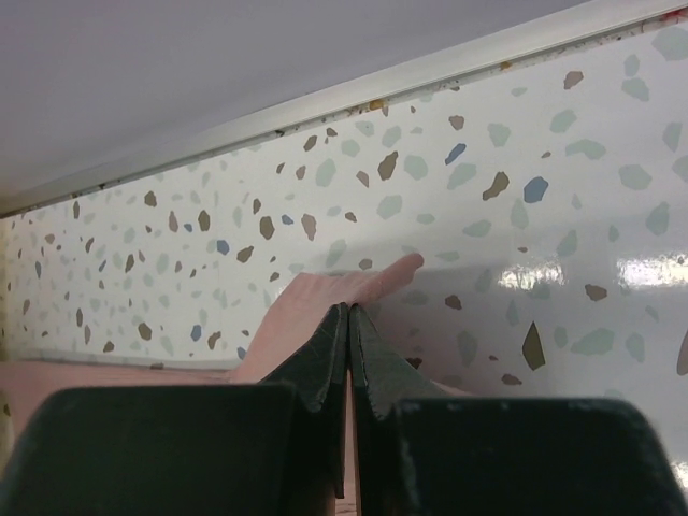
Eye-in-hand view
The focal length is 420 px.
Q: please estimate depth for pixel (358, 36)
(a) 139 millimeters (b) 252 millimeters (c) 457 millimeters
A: b
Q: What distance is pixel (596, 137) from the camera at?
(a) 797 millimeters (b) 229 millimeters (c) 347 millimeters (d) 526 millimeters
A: b
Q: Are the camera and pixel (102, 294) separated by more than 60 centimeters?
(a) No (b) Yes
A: a
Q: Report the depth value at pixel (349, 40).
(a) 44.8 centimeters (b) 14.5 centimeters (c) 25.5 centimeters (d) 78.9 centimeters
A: c
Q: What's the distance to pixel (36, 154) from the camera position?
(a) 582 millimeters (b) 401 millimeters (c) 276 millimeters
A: b
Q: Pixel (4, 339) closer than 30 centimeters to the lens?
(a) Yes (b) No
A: b
